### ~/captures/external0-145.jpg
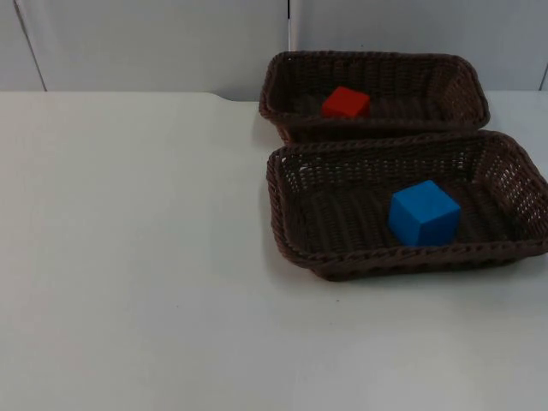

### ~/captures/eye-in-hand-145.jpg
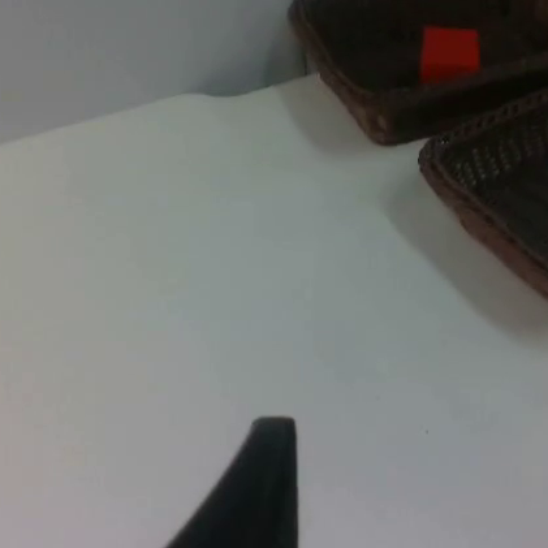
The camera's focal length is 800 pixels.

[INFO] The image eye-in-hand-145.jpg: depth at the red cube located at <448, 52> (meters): 0.682
